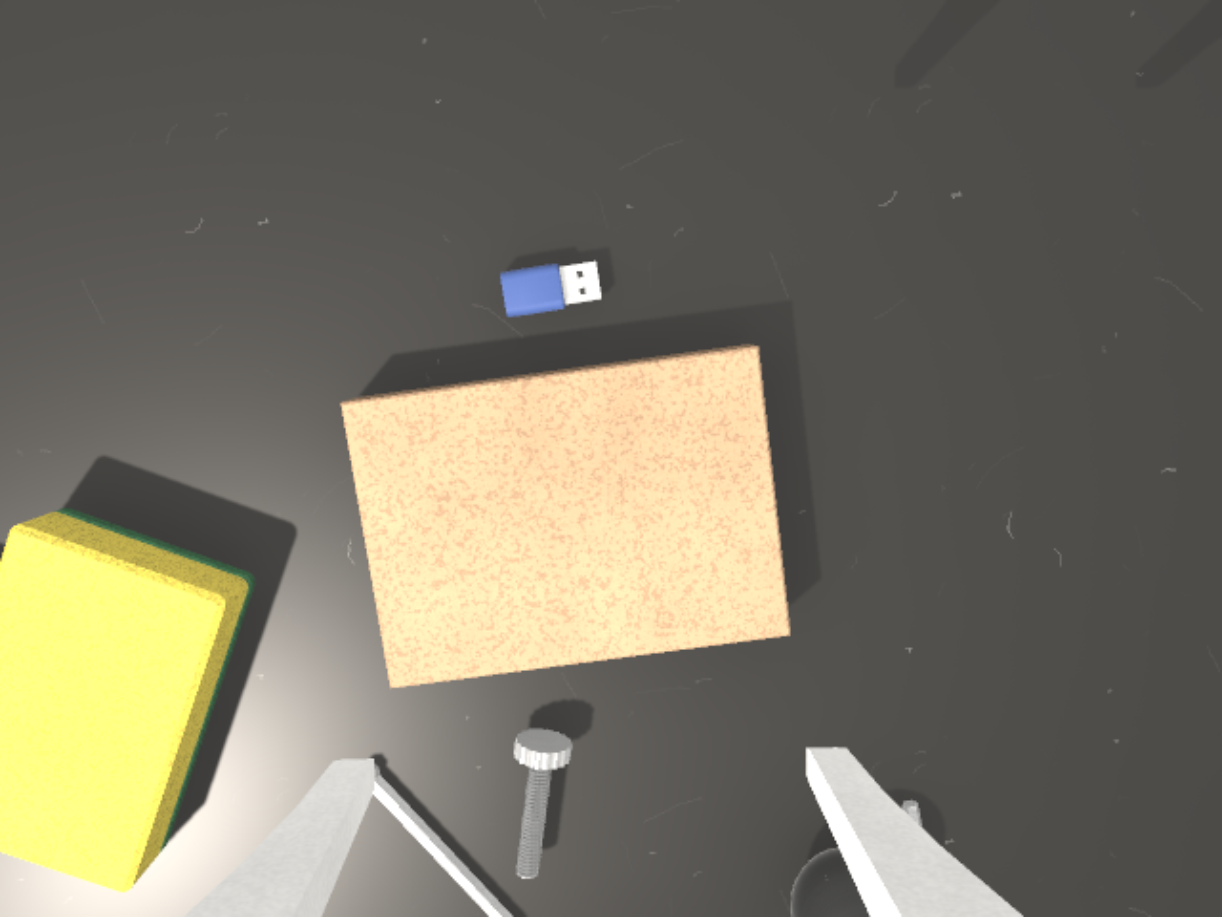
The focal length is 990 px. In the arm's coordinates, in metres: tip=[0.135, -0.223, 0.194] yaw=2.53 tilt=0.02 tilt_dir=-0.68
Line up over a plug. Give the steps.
Plug: pixel (548, 287)
Where the gripper would land: (596, 521)
Gap right in the picture ≈ -0.014 m
Gap up in the picture ≈ 0.073 m
Picture right, in the arm's axes = (cos(yaw), sin(yaw)) = (cos(2.53), sin(2.53)) = (-0.819, 0.574)
Picture up, in the arm's axes = (-sin(yaw), cos(yaw)) = (-0.574, -0.819)
Move = gap right × picture right + gap up × picture up = -0.014 × (-0.819, 0.574) + 0.073 × (-0.574, -0.819) = (-0.030, -0.068) m
Target = tip + move = (0.135, -0.223) + (-0.030, -0.068) = (0.105, -0.291) m
Distance to move = √((-0.030)² + (-0.068)²) = 0.074 m
Already lined up (within 0.02 m)? 0.074 ≥ 0.02, so no
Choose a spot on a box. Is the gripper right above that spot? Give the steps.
Box: pixel (569, 514)
Where the gripper would land: (596, 521)
Gap right in the picture ≈ -0.009 m
Gap up in the picture ≈ 0.002 m
Picture right, in the arm's axes = (cos(yaw), sin(yaw)) = (cos(2.53), sin(2.53)) = (-0.819, 0.574)
Picture up, in the arm's axes = (-sin(yaw), cos(yaw)) = (-0.574, -0.819)
Move = gap right × picture right + gap up × picture up = -0.009 × (-0.819, 0.574) + 0.002 × (-0.574, -0.819) = (0.006, -0.007) m
Target = tip + move = (0.135, -0.223) + (0.006, -0.007) = (0.141, -0.230) m
Distance to move = √(0.006² + (-0.007)²) = 0.009 m
Lined up (within 0.02 m)? 0.009 < 0.02, so yes
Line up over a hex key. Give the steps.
Hex key: pixel (438, 849)
Where the gripper would land: (596, 521)
Gap right in the picture ≈ -0.057 m
Gap up in the picture ≈ -0.118 m
Picture right, in the arm's axes = (cos(yaw), sin(yaw)) = (cos(2.53), sin(2.53)) = (-0.819, 0.574)
Picture up, in the arm's axes = (-sin(yaw), cos(yaw)) = (-0.574, -0.819)
Move = gap right × picture right + gap up × picture up = -0.057 × (-0.819, 0.574) + (-0.118) × (-0.574, -0.819) = (0.114, 0.064) m
Target = tip + move = (0.135, -0.223) + (0.114, 0.064) = (0.249, -0.159) m
Distance to move = √(0.114² + 0.064²) = 0.131 m
Already lined up (within 0.02 m)? 0.131 ≥ 0.02, so no
